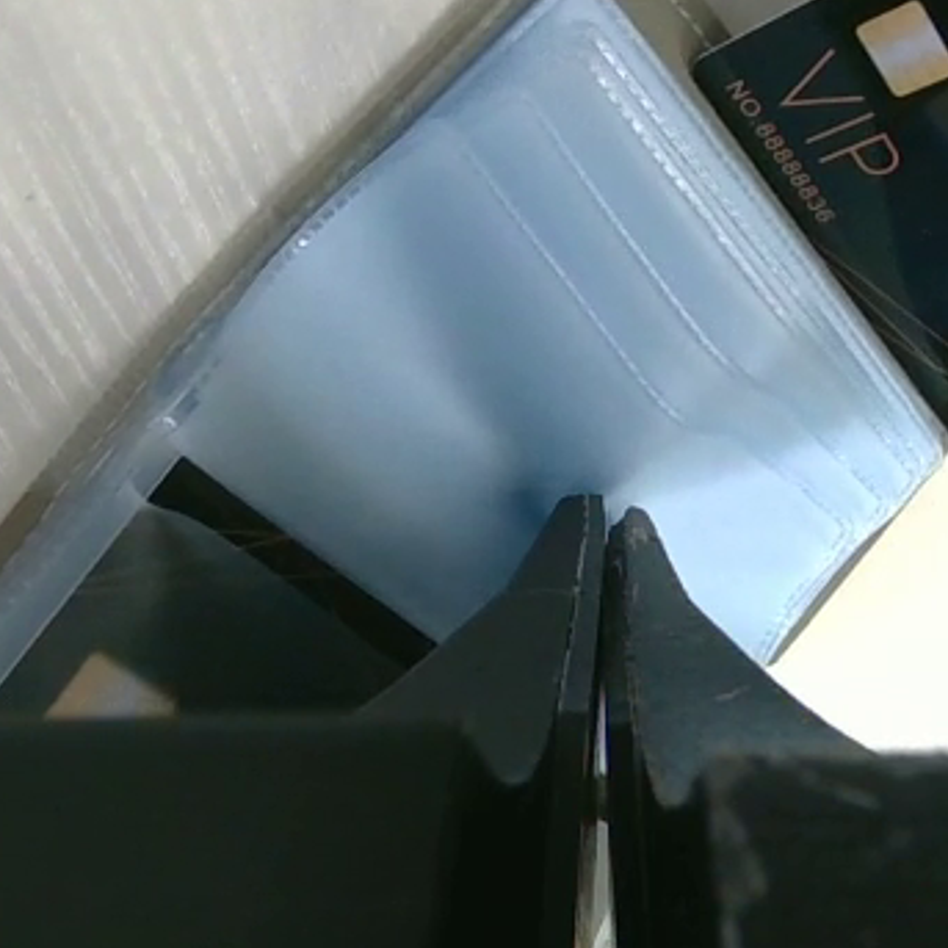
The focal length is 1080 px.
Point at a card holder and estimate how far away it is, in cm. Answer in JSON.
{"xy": [556, 299], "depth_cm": 13.6}
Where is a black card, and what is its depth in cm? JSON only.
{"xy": [938, 111], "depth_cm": 13.3}
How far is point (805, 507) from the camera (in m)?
0.16
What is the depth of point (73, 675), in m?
0.11
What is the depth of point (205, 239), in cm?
12.7
